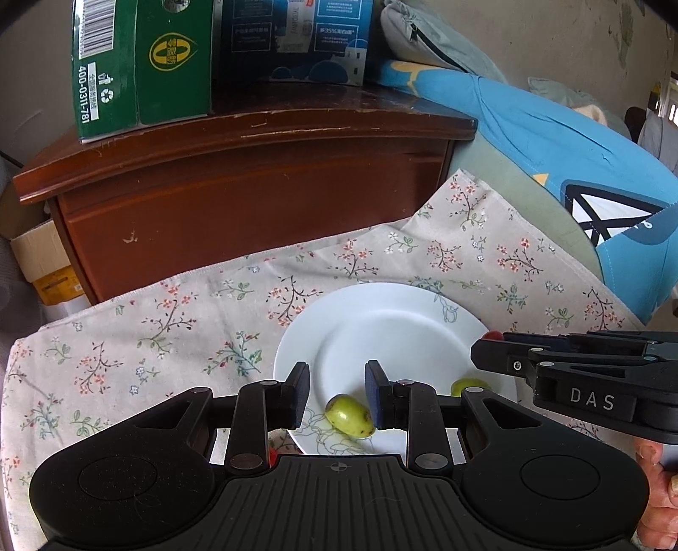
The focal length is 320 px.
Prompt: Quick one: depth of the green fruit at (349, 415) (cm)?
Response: It's about 19.9 cm away.

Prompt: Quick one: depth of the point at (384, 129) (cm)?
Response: It's about 28.3 cm away.

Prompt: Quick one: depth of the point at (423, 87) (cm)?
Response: It's about 38.6 cm away.

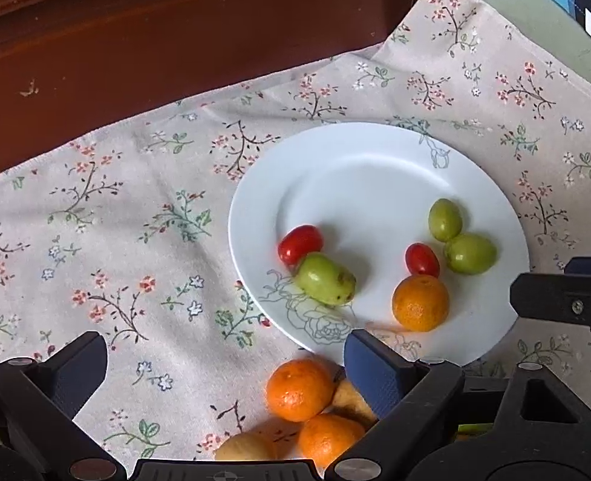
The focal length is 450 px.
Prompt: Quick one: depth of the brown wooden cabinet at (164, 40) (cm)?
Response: It's about 31.1 cm away.

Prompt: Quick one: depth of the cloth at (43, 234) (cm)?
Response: It's about 28.4 cm away.

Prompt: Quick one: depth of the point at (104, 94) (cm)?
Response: It's about 31.7 cm away.

